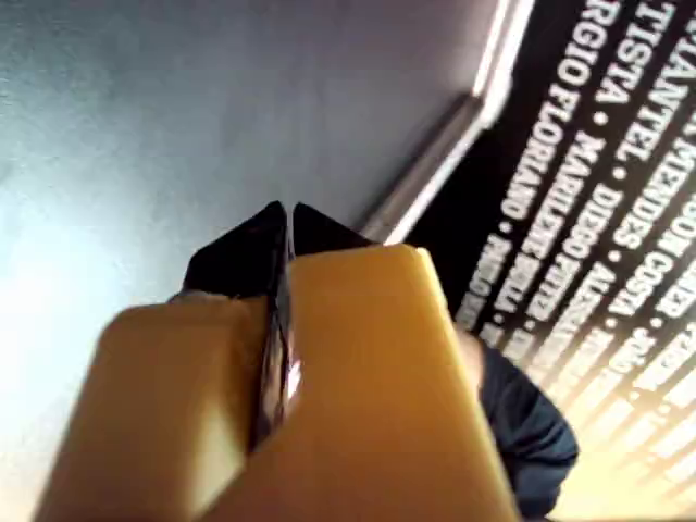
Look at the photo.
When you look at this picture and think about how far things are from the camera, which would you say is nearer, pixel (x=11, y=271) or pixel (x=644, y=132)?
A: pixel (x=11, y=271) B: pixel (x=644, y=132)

A: pixel (x=11, y=271)

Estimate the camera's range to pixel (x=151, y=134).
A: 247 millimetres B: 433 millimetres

A: 247 millimetres

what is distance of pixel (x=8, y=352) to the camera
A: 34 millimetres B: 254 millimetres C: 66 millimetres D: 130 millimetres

B: 254 millimetres

